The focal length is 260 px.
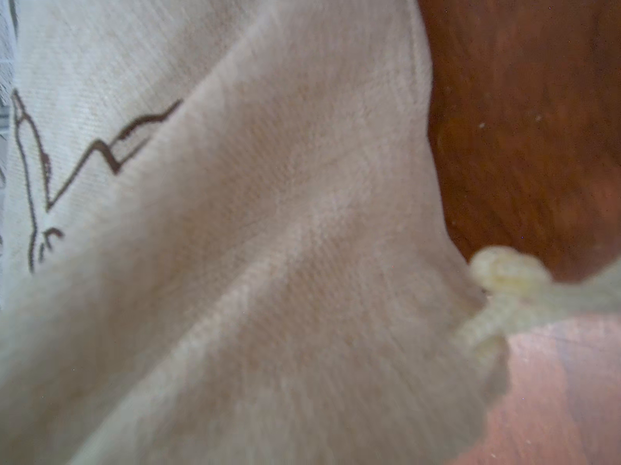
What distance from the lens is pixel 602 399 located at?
89 millimetres

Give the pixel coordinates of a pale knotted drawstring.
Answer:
(511,278)

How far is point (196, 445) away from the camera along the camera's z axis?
6.2cm

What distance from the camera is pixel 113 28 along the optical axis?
8.5 centimetres

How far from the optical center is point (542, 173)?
77mm

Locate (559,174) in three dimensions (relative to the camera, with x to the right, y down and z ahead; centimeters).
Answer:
(6.8, -1.5, 7.5)

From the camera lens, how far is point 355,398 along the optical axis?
83 millimetres

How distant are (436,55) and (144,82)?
0.314 feet

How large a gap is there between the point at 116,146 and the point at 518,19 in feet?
0.42

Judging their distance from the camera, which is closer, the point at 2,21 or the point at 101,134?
the point at 101,134

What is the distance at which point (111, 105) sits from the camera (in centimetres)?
8.6

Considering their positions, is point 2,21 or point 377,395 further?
point 2,21

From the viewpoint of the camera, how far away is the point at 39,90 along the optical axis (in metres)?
0.09

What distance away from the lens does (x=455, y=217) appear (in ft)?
0.31

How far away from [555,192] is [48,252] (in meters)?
0.17

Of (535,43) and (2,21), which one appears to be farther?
(2,21)

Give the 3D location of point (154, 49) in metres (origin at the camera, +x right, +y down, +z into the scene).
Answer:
(-0.054, -0.060, 0.087)

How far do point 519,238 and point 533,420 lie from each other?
0.07 m
